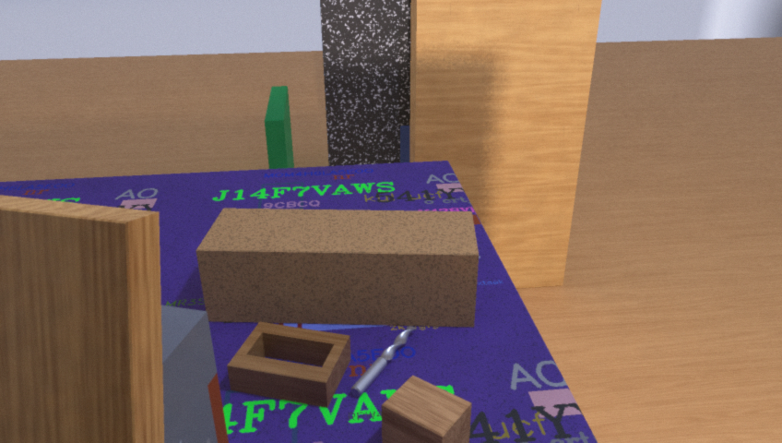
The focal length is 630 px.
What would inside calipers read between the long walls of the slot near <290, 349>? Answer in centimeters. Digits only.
2.4
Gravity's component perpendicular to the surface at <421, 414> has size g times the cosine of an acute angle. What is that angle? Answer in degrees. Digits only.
0
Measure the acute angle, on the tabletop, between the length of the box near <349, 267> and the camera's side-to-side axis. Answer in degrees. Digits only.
3
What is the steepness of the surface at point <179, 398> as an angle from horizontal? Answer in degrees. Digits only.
90
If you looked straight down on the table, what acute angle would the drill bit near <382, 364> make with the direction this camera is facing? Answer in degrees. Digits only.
29
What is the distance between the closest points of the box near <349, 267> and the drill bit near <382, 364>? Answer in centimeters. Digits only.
0.6
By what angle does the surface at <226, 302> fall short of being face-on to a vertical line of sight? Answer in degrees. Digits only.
90
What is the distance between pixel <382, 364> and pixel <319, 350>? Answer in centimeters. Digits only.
4.3
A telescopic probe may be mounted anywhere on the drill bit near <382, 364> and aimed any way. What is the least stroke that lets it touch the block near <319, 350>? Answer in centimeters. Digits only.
1.0
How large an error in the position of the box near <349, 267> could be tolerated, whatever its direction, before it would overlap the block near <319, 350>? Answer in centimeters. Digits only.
2.5
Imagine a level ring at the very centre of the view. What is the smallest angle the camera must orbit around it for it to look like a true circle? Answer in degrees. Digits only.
63
